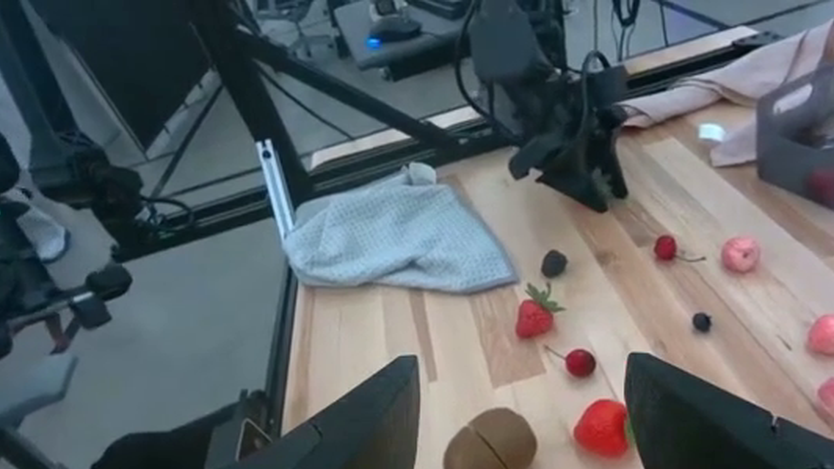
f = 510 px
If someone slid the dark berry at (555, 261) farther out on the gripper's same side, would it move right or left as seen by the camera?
Right

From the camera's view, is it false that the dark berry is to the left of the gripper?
Yes

